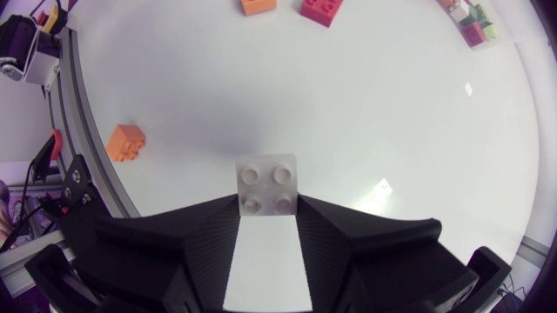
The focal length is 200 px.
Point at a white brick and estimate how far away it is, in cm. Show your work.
Pixel: (267, 184)
Endpoints: (238, 187), (297, 183)
Apparent size = sqrt((297 - 238)^2 + (187 - 183)^2) = 59 px
Actual size ≈ 2.9 cm
Distance = focal length * actual size / apparent size = 200 * 2.9 / 59 = 9.8 cm
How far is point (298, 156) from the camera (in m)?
0.17
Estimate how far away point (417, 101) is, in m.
0.16
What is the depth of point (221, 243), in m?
0.07
